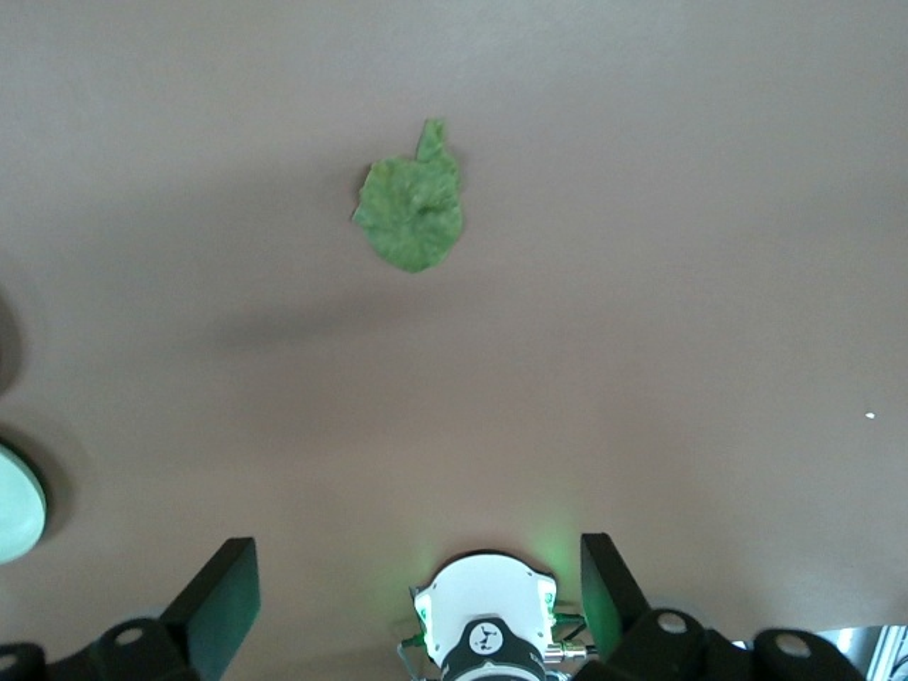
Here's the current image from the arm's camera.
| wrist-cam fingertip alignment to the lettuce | 1.1 in left; 5.4 in up |
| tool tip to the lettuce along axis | 14.0 in |
